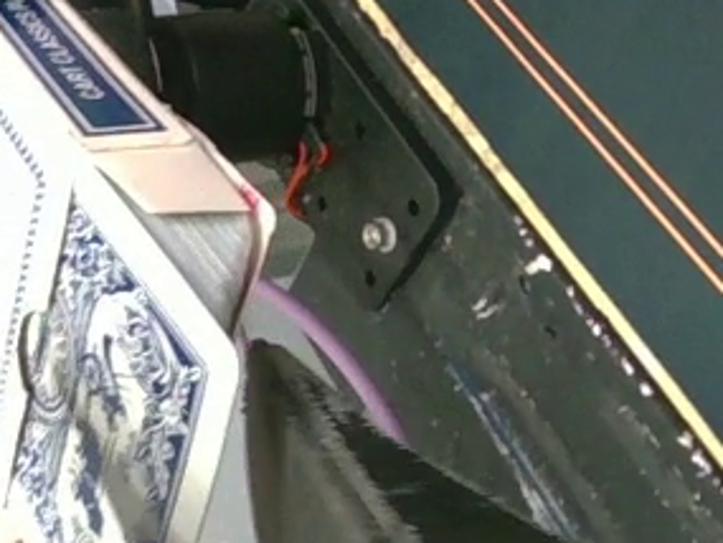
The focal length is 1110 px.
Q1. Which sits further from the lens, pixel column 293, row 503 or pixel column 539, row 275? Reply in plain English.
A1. Between pixel column 539, row 275 and pixel column 293, row 503, the greater distance from the camera belongs to pixel column 539, row 275.

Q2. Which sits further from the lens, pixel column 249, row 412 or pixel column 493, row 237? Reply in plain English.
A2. Between pixel column 493, row 237 and pixel column 249, row 412, the greater distance from the camera belongs to pixel column 493, row 237.

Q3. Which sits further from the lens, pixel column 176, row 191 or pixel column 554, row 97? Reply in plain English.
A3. Between pixel column 554, row 97 and pixel column 176, row 191, the greater distance from the camera belongs to pixel column 554, row 97.

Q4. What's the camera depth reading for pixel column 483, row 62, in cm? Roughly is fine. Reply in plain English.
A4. Pixel column 483, row 62 sits 39 cm from the camera.

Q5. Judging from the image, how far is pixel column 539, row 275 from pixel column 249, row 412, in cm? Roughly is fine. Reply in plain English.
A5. The vector from pixel column 539, row 275 to pixel column 249, row 412 has a length of 25 cm.

